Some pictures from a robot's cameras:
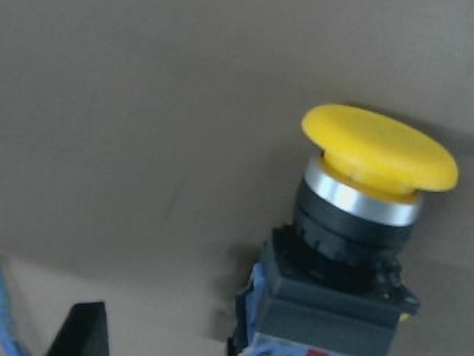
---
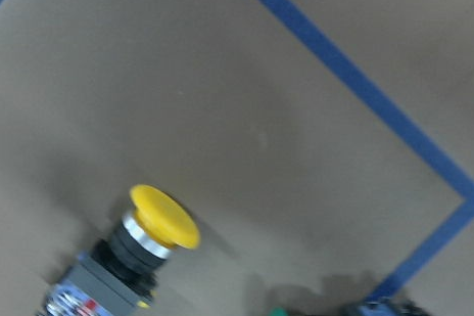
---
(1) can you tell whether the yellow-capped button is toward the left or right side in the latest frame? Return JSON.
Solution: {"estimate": "left"}
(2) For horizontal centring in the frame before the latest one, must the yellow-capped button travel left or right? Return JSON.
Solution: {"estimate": "left"}
